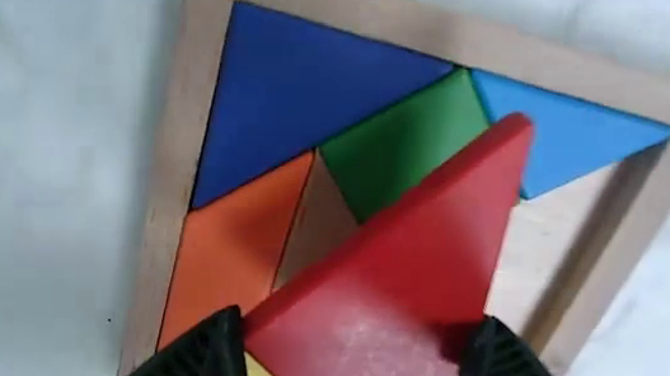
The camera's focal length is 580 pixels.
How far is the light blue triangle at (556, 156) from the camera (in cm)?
14.4
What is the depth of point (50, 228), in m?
0.166
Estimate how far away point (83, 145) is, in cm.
15.5
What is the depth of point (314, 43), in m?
0.140
